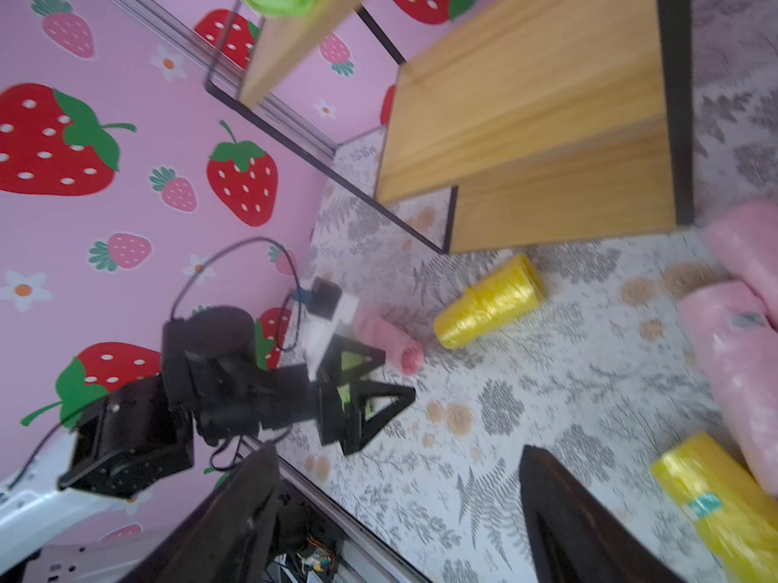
Question: Robot self-check: advance 600 millimeters in gripper direction; still short of the yellow roll near (x=506, y=294)? Return a boolean.
Answer: False

Question: Quick one: depth of the pale pink roll near (x=759, y=411)?
Answer: 234 millimeters

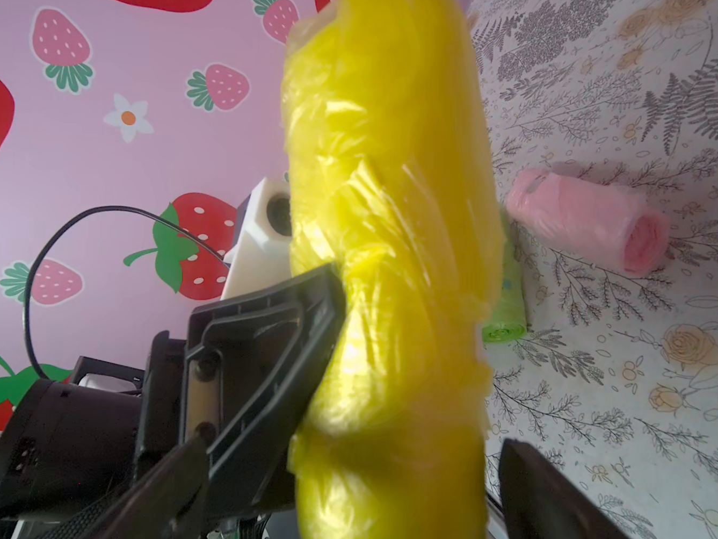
Question: Robot self-check: advance 100 millimeters in gripper direction; still short of the pink roll near (x=597, y=222)? Return a boolean.
Answer: True

Question: Quick one: depth of the light green roll near (x=507, y=325)?
Answer: 351 millimeters

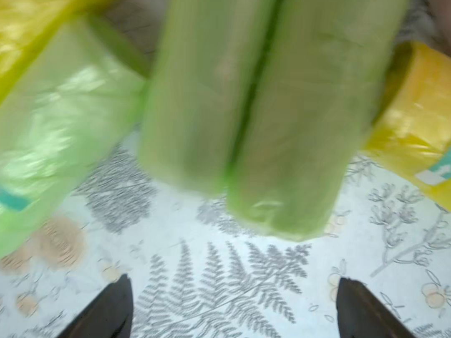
Question: Robot self-check: advance 100 millimeters in gripper direction; still short of the light green roll near (x=71, y=108)? Return a boolean.
Answer: False

